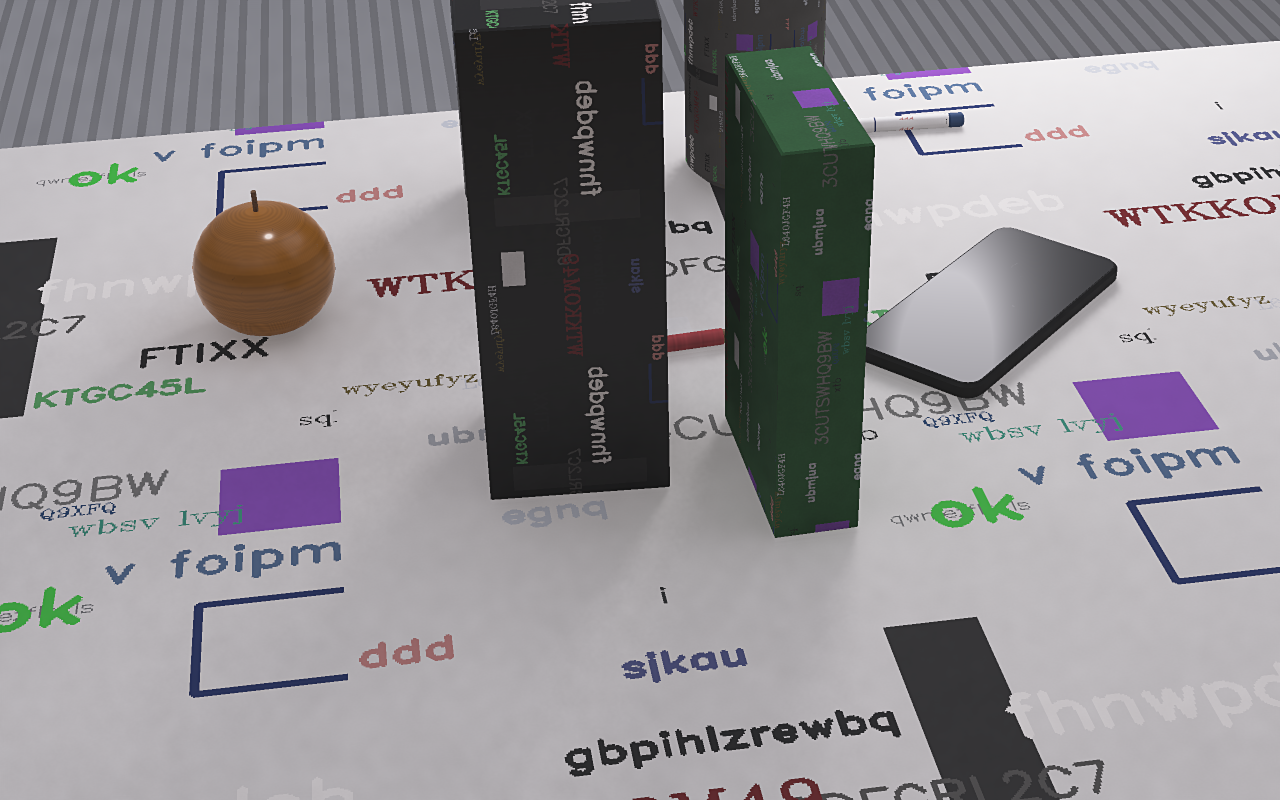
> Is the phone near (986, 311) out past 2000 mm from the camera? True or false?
false
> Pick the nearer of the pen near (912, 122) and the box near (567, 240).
the box
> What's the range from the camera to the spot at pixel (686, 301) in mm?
approx. 975 mm
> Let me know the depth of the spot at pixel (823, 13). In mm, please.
approx. 1032 mm
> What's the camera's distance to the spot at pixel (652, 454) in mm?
approx. 837 mm
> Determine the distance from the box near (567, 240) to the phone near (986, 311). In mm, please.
approx. 253 mm
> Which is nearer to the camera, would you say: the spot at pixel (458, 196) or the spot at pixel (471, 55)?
the spot at pixel (471, 55)
